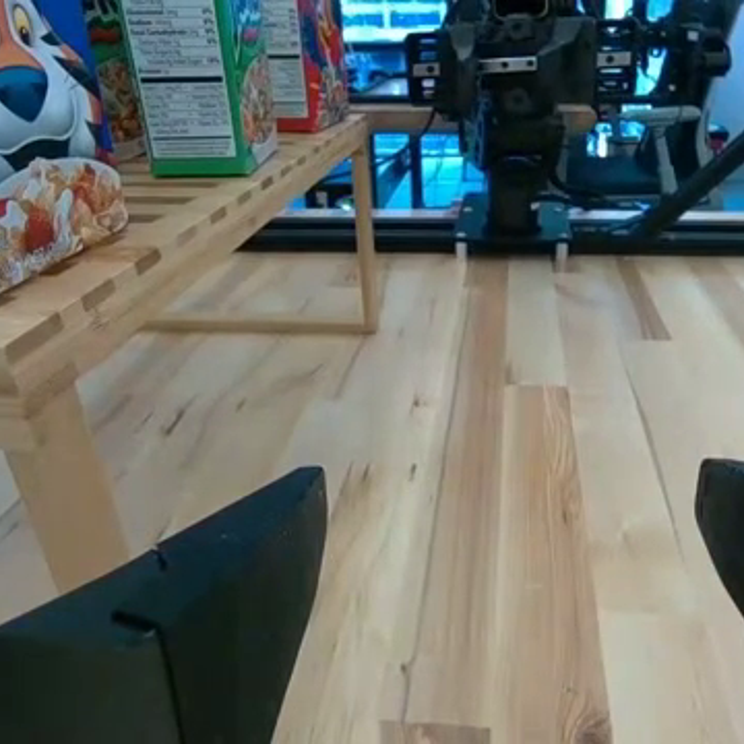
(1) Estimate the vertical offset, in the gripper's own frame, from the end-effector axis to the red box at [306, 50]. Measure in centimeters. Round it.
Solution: Up by 10 centimeters
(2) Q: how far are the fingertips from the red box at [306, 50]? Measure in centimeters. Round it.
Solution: Approx. 36 centimeters
